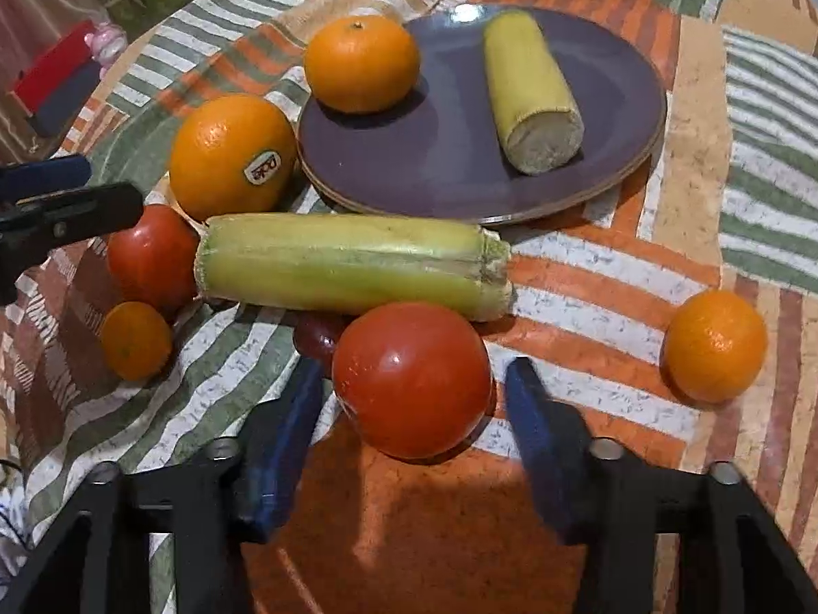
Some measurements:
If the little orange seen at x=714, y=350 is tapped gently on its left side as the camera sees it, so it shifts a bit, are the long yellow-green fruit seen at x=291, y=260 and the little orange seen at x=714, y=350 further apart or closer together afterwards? further apart
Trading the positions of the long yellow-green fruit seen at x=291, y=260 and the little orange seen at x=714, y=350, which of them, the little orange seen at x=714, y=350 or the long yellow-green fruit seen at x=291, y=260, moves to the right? the long yellow-green fruit
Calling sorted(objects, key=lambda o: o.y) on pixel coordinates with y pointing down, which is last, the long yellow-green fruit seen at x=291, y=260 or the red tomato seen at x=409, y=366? the red tomato
